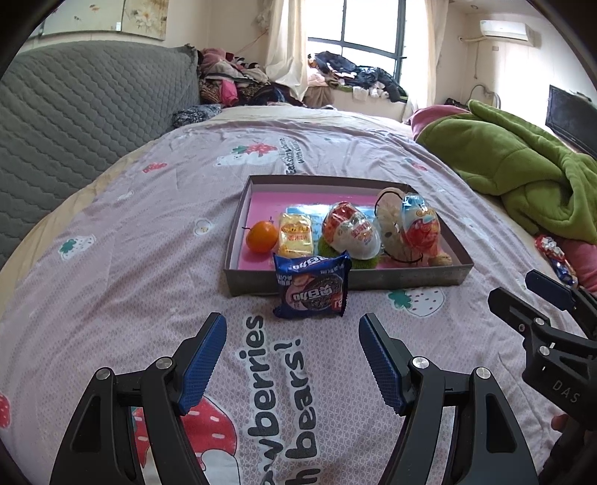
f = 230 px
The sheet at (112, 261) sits 23.2cm from the camera.
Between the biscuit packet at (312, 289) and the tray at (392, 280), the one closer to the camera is the biscuit packet.
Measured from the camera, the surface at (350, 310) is 21.2cm away.
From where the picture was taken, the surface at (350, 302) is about 21.8cm away.
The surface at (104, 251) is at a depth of 24.3cm.
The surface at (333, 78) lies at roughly 209.1cm from the camera.
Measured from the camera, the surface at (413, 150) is 63.8cm away.
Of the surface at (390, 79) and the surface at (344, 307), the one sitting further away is the surface at (390, 79).
